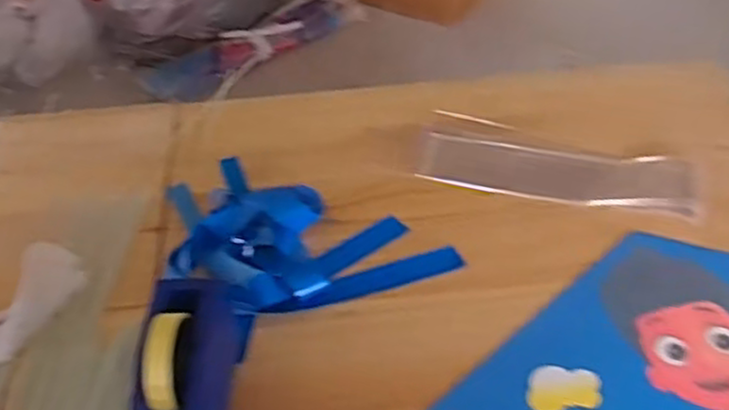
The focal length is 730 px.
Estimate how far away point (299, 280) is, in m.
0.811
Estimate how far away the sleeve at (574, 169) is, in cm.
92.5
